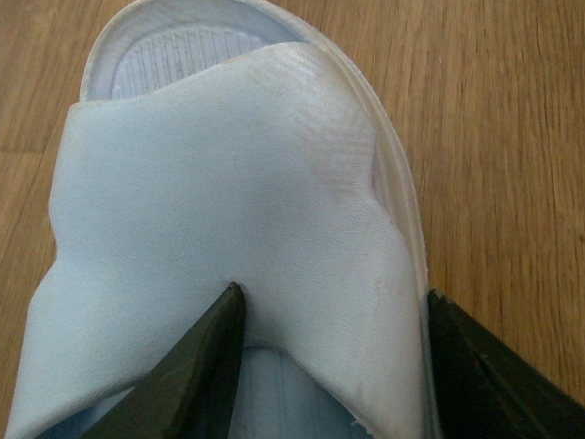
<question>What distance is there between point (x=136, y=62) and point (x=442, y=306)? Answer in mm.</question>
<answer>Approx. 114 mm.</answer>
<question>Quick one: depth of point (x=427, y=384)? Answer in mm.</question>
<answer>Approx. 81 mm.</answer>
<question>Would you say point (x=136, y=62) lies more than 60 mm from where the camera is? Yes or no?</question>
<answer>Yes.</answer>
<question>distance from point (x=130, y=197) to point (x=456, y=217)? Answer in mm.</question>
<answer>Approx. 100 mm.</answer>
<question>Can you tell how far point (x=382, y=243) is from the camera? Answer in mm.</question>
<answer>Approx. 85 mm.</answer>
<question>Is point (x=130, y=197) or is point (x=395, y=377) the farther one from the camera?</question>
<answer>Point (x=130, y=197).</answer>
<question>Is point (x=456, y=217) located more distant from the camera compared to point (x=442, y=306)? Yes or no?</question>
<answer>Yes.</answer>
